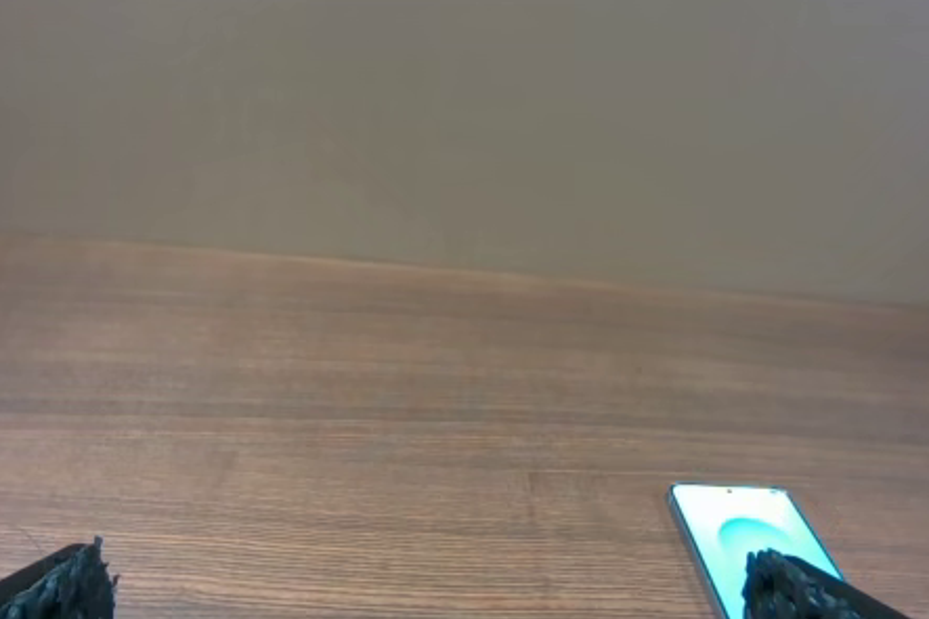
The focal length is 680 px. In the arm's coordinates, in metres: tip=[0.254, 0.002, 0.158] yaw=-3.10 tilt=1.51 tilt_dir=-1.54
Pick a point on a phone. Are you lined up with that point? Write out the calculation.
Phone: at (737, 519)
Where the gripper would land if it went straight down: below the image
Offset right in the image ≈ 0.176 m
Offset up in the image ≈ 0.202 m
Image right, in the arm's axes = (cos(yaw), sin(yaw)) = (cos(-3.10), sin(-3.10)) = (-0.999, -0.042)
Image up, in the arm's axes = (-sin(yaw), cos(yaw)) = (0.042, -0.999)
Move = offset right × image right + offset up × image up = 0.176 × (-0.999, -0.042) + 0.202 × (0.042, -0.999) = (-0.167, -0.209) m
Goal = tip + move = (0.254, 0.002) + (-0.167, -0.209) = (0.087, -0.207) m
Length of the move = √((-0.167)² + (-0.209)²) = 0.268 m
Lined up (within 0.02 m)? 0.268 ≥ 0.02, so no
